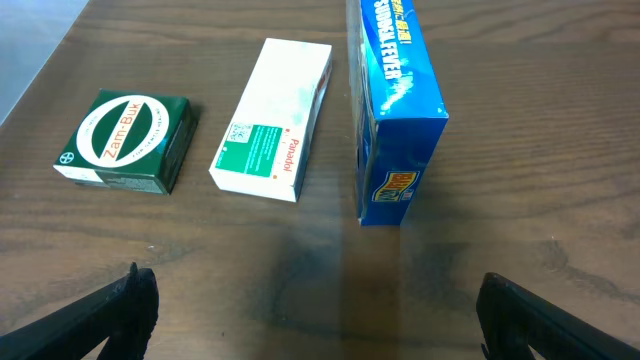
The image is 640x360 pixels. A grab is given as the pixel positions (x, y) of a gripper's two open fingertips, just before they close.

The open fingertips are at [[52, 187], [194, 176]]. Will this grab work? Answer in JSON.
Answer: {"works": true}

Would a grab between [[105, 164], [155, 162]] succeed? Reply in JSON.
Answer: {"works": false, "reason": "too_narrow"}

